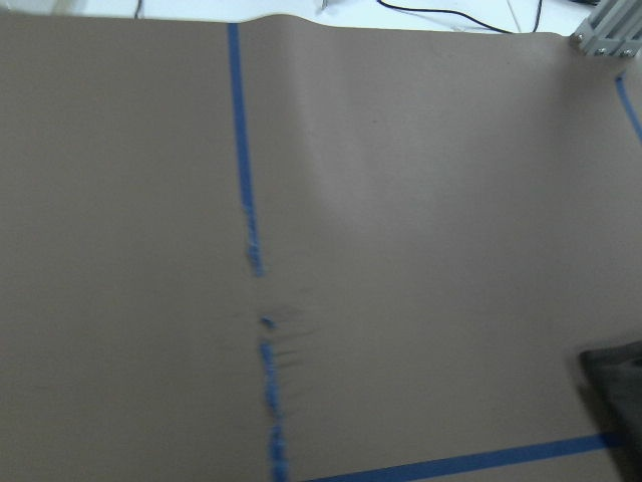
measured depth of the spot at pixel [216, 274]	34 cm
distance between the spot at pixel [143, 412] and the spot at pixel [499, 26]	65 cm
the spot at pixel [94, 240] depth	34 cm
